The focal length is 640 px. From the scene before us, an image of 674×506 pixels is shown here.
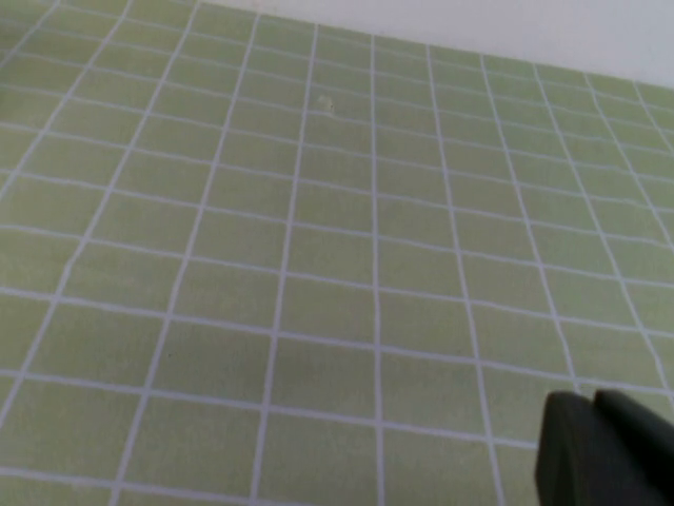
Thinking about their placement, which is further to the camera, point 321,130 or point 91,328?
point 321,130

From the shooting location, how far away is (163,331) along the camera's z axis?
29.0 centimetres

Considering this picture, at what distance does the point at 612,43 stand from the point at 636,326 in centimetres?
33.5

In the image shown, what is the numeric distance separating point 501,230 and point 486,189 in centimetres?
4.2

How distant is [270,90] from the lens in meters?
0.466

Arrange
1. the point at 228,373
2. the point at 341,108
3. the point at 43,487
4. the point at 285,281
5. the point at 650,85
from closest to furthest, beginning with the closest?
the point at 43,487, the point at 228,373, the point at 285,281, the point at 341,108, the point at 650,85

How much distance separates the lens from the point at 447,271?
364 millimetres

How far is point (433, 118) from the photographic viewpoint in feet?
1.602

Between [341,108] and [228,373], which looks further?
[341,108]

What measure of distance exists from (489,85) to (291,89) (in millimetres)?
182

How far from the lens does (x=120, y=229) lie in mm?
331

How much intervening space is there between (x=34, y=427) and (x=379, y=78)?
0.376 m

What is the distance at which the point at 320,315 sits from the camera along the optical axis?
31.8 centimetres

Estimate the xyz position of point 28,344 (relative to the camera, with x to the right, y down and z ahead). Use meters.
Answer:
(-0.128, 0.032, 0.270)

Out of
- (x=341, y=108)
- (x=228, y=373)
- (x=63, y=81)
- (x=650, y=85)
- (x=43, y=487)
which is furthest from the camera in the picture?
(x=650, y=85)

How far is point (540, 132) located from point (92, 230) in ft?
1.149

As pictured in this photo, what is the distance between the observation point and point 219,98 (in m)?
0.442

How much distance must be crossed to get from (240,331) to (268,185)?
0.384ft

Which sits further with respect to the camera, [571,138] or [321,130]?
[571,138]

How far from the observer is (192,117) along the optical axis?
1.375ft

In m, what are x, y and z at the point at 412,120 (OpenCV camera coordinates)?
(0.058, -0.109, 0.479)

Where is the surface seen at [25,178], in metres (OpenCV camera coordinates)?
(-0.164, -0.047, 0.342)

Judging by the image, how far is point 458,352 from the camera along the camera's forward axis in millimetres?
321
